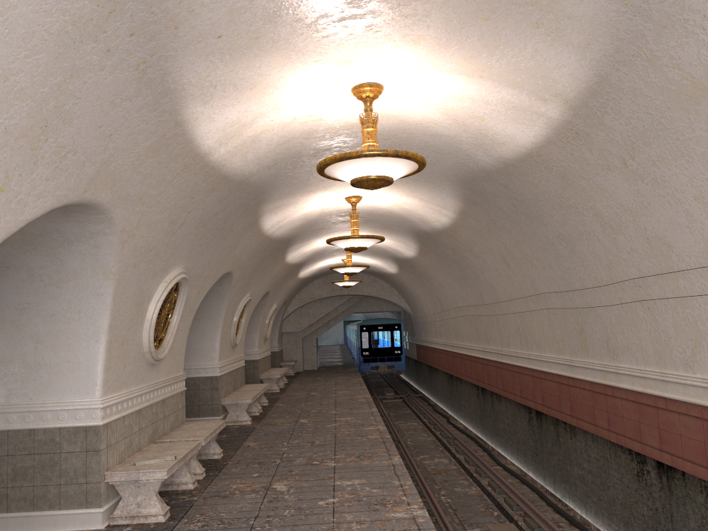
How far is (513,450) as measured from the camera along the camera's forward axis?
12.0 meters

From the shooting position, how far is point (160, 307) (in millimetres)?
7218

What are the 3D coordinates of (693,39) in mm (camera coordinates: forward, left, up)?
(3619, -2006, 1336)

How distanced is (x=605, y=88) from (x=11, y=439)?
6145 mm

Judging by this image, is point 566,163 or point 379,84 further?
point 566,163

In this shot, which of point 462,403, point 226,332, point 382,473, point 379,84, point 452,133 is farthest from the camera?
point 462,403

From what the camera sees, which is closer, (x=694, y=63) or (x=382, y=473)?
(x=694, y=63)

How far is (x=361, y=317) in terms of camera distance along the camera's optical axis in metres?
61.0

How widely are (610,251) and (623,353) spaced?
50.0 inches

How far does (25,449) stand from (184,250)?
2749 mm

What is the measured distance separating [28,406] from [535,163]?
18.5 ft

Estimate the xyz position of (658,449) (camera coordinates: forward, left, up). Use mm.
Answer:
(6307, -3133, -1895)

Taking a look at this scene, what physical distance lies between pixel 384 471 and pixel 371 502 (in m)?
1.34

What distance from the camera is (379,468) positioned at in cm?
781

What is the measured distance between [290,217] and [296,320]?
15170 millimetres

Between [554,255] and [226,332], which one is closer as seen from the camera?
[554,255]

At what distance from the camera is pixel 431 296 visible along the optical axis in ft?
60.4

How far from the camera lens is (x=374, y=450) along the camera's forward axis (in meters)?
8.95

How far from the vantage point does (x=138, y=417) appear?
7087mm

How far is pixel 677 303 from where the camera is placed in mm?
5669

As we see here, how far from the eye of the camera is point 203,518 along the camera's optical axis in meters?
6.05

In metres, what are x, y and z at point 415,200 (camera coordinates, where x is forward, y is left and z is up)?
(10.17, -1.03, 1.08)

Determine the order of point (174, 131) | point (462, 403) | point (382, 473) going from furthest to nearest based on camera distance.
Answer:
point (462, 403), point (382, 473), point (174, 131)
